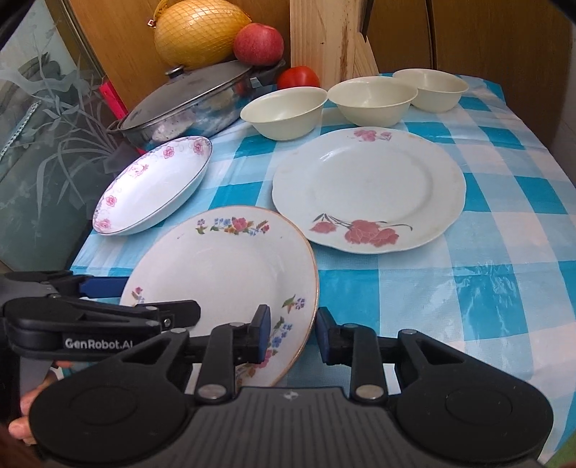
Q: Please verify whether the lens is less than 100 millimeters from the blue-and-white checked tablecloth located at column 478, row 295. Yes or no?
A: No.
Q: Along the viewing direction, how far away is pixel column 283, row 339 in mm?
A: 136
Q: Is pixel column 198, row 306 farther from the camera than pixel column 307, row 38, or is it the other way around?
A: pixel column 307, row 38
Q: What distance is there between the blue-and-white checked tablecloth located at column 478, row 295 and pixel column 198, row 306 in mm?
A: 190
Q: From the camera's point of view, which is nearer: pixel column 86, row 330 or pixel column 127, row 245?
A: pixel column 86, row 330
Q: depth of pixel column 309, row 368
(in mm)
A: 151
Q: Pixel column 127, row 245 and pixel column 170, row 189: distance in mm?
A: 90
